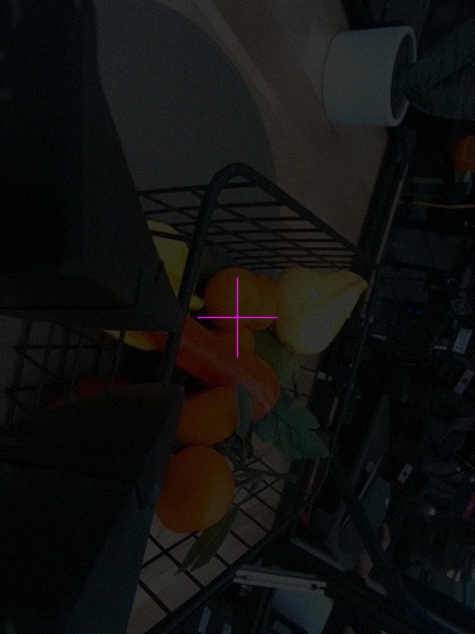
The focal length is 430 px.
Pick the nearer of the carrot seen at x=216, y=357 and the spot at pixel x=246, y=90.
the carrot seen at x=216, y=357
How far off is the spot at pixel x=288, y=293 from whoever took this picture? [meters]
~0.343 m
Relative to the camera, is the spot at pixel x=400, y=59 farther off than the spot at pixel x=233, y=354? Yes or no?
yes
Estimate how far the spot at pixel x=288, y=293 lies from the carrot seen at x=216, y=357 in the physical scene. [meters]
~0.105 m
